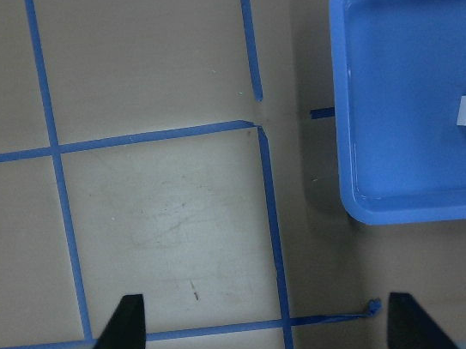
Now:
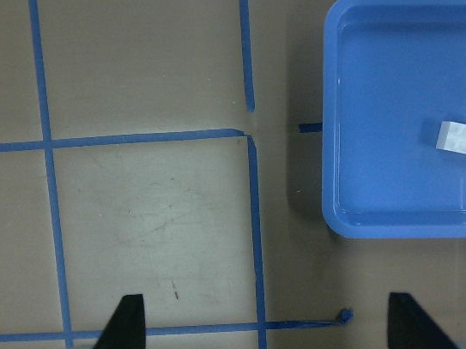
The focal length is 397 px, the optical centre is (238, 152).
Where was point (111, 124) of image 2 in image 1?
[117, 125]
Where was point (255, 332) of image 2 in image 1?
[280, 329]
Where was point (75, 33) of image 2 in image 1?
[74, 35]
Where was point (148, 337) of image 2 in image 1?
[169, 339]
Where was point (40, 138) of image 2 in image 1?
[47, 144]
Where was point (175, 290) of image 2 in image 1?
[195, 290]
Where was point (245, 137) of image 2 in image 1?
[255, 128]
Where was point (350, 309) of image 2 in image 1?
[377, 300]
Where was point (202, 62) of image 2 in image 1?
[205, 53]
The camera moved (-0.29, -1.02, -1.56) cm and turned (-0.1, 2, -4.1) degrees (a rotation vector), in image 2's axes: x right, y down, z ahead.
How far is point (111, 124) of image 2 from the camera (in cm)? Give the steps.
In image 1: (117, 125)
Lens distortion: small
Without the rotation = (117, 125) rotated by (0.1, -2, 4.1) degrees = (104, 115)
Shift in y = 115 - 124 = -9 px, too small to triangulate
Estimated depth ≈ 46.8 cm
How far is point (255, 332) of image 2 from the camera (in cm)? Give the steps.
In image 1: (280, 329)
Lens distortion: small
Without the rotation = (280, 329) rotated by (0.1, -2, 4.1) degrees = (253, 330)
Shift in x = 253 - 255 = -2 px, too small to triangulate
Estimated depth ≈ 49.0 cm
